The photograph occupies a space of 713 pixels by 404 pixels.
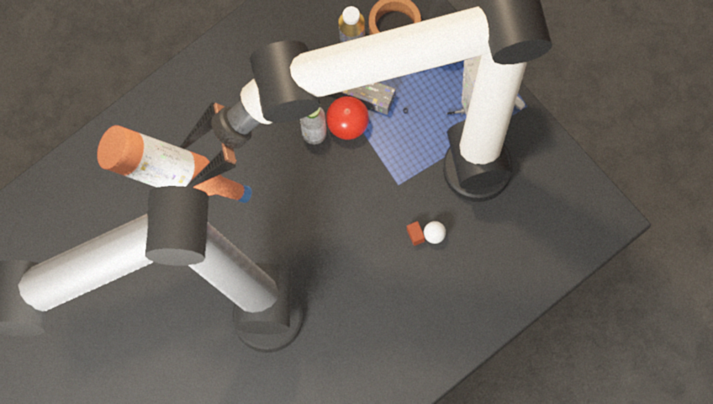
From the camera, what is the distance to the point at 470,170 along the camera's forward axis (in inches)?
168.12

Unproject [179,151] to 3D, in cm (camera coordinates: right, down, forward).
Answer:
(-30.3, -8.7, 402.5)

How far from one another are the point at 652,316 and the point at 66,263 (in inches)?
72.05

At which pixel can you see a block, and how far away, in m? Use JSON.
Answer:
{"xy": [415, 233], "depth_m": 4.355}

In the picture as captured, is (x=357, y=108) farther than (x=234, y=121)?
Yes

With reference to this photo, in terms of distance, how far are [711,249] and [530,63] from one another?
0.602 meters

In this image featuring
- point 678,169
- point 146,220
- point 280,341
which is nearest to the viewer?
point 146,220

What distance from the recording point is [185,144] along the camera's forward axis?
13.326ft

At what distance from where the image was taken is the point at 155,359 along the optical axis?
14.170 ft

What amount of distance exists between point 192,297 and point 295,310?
19.8 centimetres

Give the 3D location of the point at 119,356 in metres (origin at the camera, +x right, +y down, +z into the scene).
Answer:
(-0.435, 0.283, 4.322)

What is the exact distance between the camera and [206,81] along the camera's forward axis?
4.481 metres

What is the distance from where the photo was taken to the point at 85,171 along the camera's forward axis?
4432mm

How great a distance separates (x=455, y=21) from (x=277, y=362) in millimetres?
869

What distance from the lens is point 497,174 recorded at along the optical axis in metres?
4.292

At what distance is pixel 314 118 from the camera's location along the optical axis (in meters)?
4.325

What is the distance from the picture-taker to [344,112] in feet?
14.365

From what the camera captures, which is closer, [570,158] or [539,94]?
[570,158]
